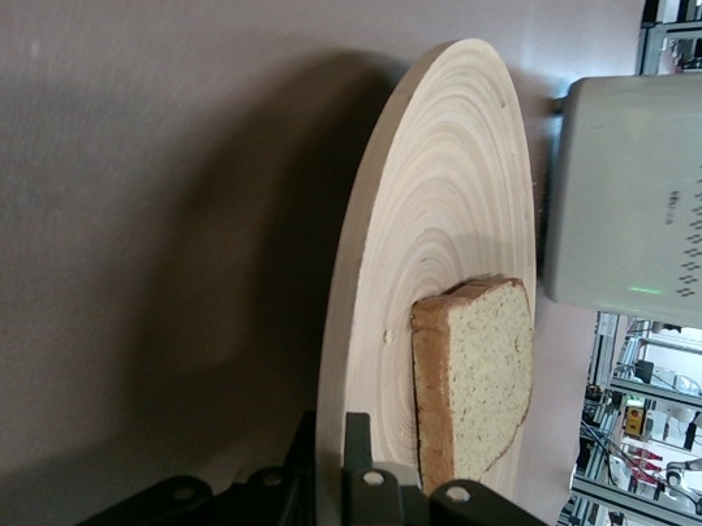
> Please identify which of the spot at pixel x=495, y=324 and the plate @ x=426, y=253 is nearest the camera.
It looks like the plate @ x=426, y=253 is nearer.
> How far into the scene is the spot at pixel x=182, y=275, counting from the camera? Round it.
15 cm or so.
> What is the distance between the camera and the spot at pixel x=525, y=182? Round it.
Estimated at 32 cm.
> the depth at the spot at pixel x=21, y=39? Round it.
It's roughly 10 cm from the lens.
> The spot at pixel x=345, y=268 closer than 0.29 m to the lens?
Yep
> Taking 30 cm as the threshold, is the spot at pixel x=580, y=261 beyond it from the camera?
Yep
